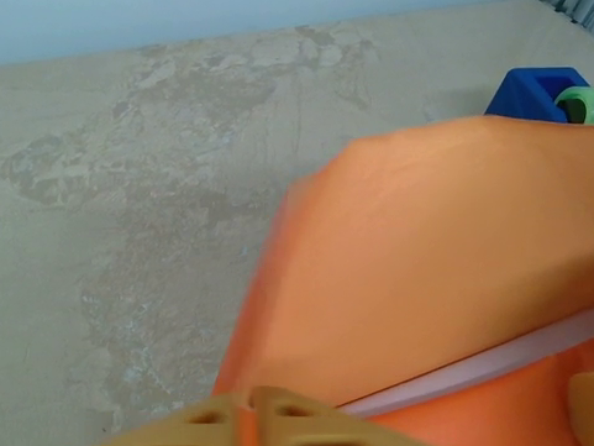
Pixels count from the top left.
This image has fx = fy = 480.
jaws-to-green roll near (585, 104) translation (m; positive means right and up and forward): (+0.24, +0.01, +0.28)
